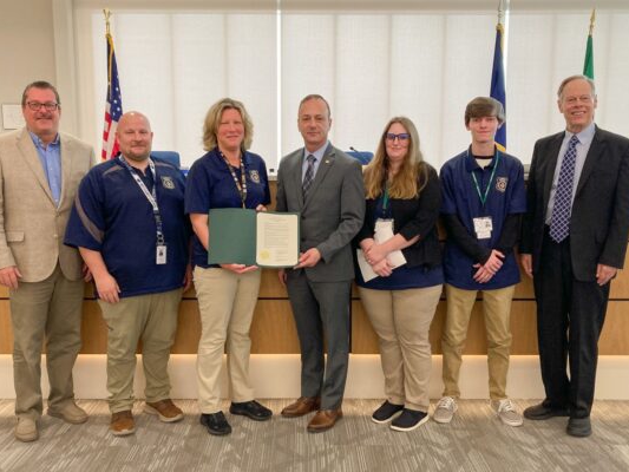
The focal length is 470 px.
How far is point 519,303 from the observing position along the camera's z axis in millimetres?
2761

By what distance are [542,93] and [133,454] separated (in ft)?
18.4

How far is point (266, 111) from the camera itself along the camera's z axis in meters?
5.61

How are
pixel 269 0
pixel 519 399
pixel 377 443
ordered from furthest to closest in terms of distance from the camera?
pixel 269 0 → pixel 519 399 → pixel 377 443

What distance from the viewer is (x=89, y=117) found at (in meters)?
5.61

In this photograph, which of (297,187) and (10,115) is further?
(10,115)

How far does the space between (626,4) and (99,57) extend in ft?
20.1

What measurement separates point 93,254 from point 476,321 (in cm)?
210

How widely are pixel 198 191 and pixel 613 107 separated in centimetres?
548

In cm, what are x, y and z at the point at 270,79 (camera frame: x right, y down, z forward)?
(-51, -183, 556)

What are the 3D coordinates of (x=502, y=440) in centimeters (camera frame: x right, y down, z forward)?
(93, 101, 235)

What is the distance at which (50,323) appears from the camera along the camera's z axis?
248 cm

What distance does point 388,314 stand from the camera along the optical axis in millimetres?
2440

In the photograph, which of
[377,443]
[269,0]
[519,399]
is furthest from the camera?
[269,0]

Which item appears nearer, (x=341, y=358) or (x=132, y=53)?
(x=341, y=358)

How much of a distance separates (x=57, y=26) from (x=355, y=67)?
3419 millimetres

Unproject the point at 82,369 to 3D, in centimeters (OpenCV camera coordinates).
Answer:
(-136, 79, 277)

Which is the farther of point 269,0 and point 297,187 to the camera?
point 269,0

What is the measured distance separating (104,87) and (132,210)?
4052 mm

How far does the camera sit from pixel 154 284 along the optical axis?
237cm

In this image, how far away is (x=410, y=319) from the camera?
93.2 inches

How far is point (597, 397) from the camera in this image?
281 centimetres

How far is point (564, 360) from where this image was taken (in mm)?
2520
